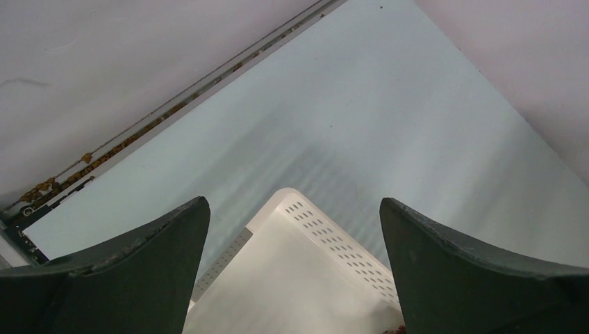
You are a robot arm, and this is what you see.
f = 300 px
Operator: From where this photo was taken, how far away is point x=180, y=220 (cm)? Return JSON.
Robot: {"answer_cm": 11.3}
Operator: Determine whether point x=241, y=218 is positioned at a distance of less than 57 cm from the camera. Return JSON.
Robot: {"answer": true}
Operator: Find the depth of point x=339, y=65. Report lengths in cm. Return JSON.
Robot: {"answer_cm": 48.6}
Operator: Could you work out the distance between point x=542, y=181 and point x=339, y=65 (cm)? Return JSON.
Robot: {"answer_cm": 43.7}
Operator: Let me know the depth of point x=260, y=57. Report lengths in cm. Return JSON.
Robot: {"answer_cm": 45.9}
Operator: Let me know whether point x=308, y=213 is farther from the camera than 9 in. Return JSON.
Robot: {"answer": true}
